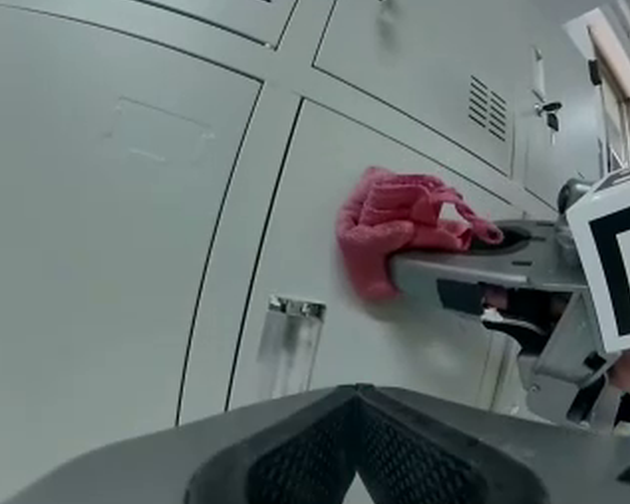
Need the farther of the point at 549,177 and the point at 364,112 from the camera.
(A) the point at 549,177 (B) the point at 364,112
-> (A) the point at 549,177
Need the farther of the point at 559,157 and the point at 402,383 from the camera.
(A) the point at 559,157 (B) the point at 402,383
-> (A) the point at 559,157
Need the farther of the point at 400,348 and the point at 295,237 from the camera.
(A) the point at 295,237 (B) the point at 400,348
-> (B) the point at 400,348
How much is the distance from the point at 436,465 to the point at 364,112?
(A) 398 mm (B) 144 mm (C) 87 mm (D) 239 mm
-> (D) 239 mm
